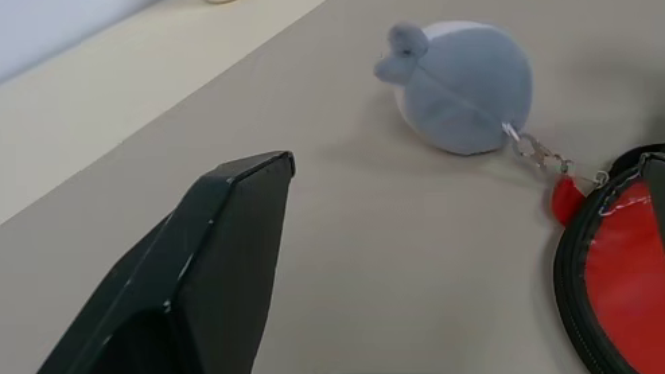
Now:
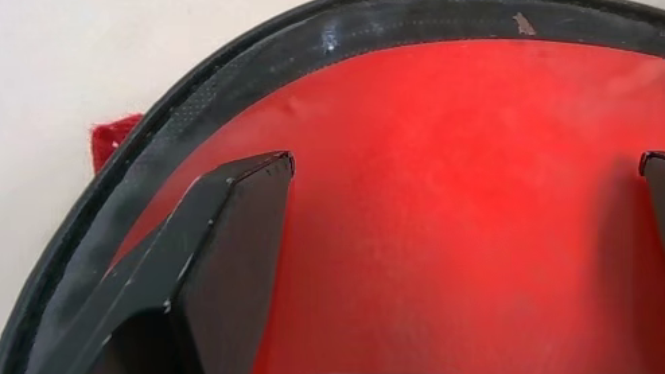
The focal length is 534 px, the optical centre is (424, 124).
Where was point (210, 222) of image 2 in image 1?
on the gripper
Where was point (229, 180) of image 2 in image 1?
on the gripper
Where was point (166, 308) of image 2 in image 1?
on the gripper
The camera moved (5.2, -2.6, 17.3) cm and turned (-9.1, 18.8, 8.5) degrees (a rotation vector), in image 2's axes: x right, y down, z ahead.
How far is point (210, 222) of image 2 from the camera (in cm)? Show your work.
Same point in image 1: it moves with the camera, so can't triangulate
Estimated depth ≈ 6.8 cm
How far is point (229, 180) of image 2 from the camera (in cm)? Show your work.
Same point in image 1: it moves with the camera, so can't triangulate
Estimated depth ≈ 7.7 cm
